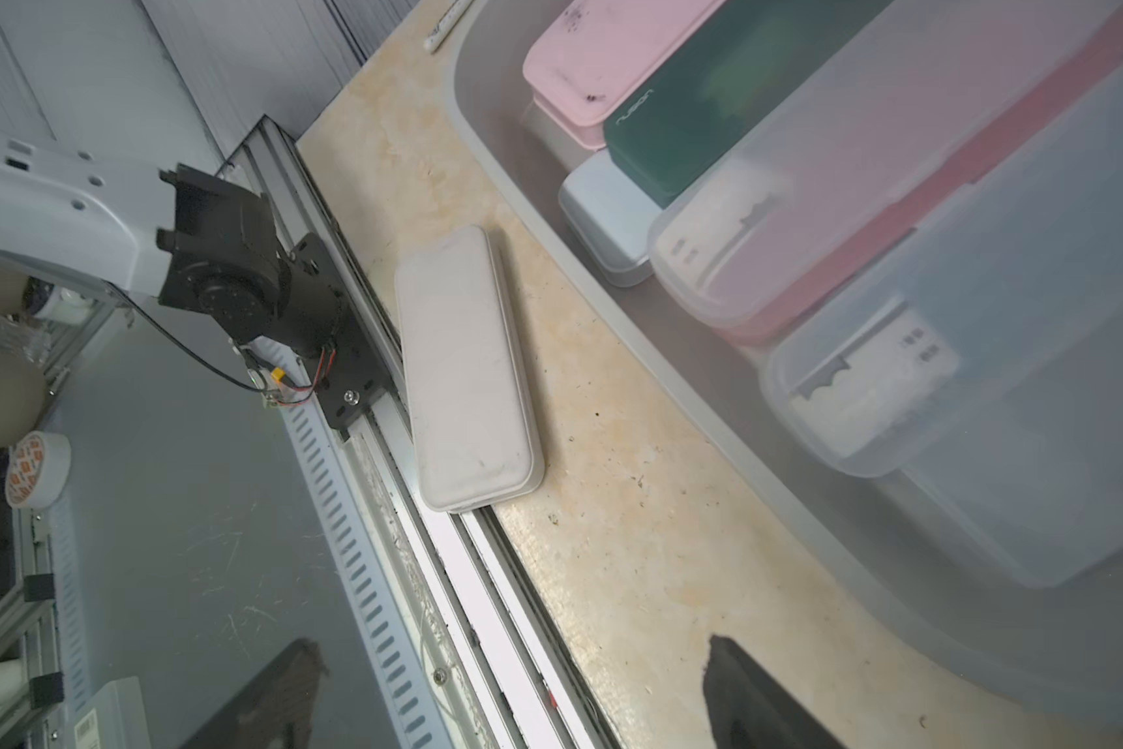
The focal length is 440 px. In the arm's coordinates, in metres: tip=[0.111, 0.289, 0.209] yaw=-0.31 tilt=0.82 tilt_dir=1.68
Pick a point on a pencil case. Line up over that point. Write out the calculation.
Pencil case: pixel (471, 368)
Where the gripper would land: (645, 567)
Error right in the image ≈ -0.111 m
Error up in the image ≈ 0.124 m
Image right, in the arm's axes = (cos(yaw), sin(yaw)) = (cos(-0.31), sin(-0.31)) = (0.952, -0.305)
Image up, in the arm's axes = (-sin(yaw), cos(yaw)) = (0.305, 0.952)
Move = error right × image right + error up × image up = -0.111 × (0.952, -0.305) + 0.124 × (0.305, 0.952) = (-0.068, 0.152) m
New position = tip + move = (0.111, 0.289) + (-0.068, 0.152) = (0.043, 0.441) m
Distance to move = √((-0.068)² + 0.152²) = 0.167 m
Lined up before moving (within 0.02 m)? 0.167 ≥ 0.02, so no
